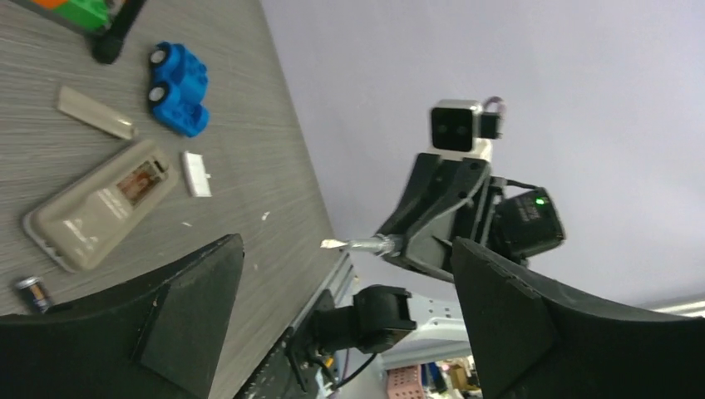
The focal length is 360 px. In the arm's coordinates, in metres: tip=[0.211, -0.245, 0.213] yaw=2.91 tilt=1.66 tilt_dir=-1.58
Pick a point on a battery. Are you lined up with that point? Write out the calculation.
Battery: pixel (32, 293)
Going straight down, the gripper lands at: (2, 349)
Offset right in the image ≈ -0.012 m (measured in the arm's xy plane; from this camera angle, the point appears right of the landing spot)
Offset up in the image ≈ 0.027 m
Image right, in the arm's axes = (cos(yaw), sin(yaw)) = (cos(2.91), sin(2.91)) = (-0.973, 0.230)
Image up, in the arm's axes = (-sin(yaw), cos(yaw)) = (-0.230, -0.973)
Move = offset right × image right + offset up × image up = -0.012 × (-0.973, 0.230) + 0.027 × (-0.230, -0.973) = (0.005, -0.029) m
Goal = tip + move = (0.211, -0.245) + (0.005, -0.029) = (0.216, -0.274) m
Length of the move = √(0.005² + (-0.029)²) = 0.029 m
Lined up (within 0.02 m)? 0.029 ≥ 0.02, so no
